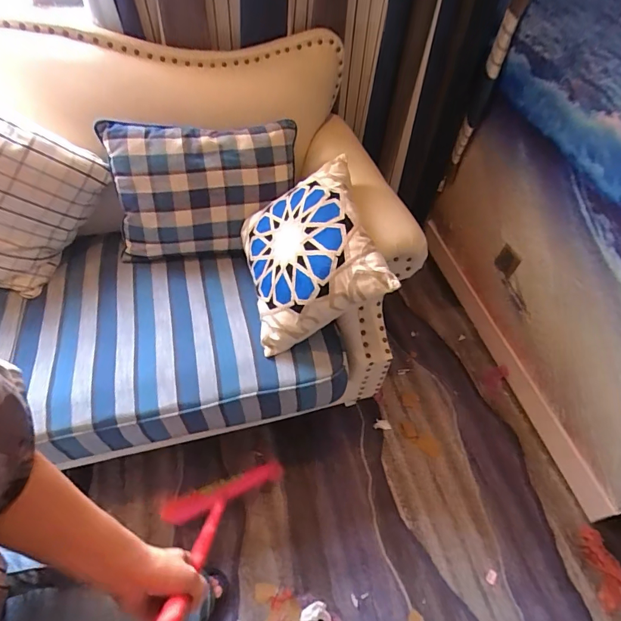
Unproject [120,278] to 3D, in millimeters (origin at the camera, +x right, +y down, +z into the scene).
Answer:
(-538, -92, 1173)

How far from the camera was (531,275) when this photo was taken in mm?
1360

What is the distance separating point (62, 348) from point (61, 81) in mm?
703

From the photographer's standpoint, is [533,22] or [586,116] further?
[533,22]

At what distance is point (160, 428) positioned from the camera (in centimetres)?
98.9

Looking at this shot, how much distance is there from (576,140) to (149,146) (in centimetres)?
113.4

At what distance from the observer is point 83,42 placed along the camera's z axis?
1067 millimetres

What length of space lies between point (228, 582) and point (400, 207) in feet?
3.552

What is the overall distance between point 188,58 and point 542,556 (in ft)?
5.644

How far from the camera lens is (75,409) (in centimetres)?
92.9

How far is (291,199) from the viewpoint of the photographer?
109.5 cm

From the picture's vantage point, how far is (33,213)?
1.016 metres

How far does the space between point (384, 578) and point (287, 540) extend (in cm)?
27.8

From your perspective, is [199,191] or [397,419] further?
[397,419]

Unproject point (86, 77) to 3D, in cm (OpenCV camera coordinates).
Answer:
(-59.8, -62.2, 110.2)

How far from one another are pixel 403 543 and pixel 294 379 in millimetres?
601

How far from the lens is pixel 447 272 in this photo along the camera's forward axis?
68.84 inches

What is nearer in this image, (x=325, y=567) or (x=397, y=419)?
(x=325, y=567)

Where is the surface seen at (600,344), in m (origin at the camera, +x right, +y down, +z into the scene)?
(0.838, 0.097, 1.195)

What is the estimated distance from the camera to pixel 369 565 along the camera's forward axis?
3.690 feet

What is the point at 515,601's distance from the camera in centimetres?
109.1
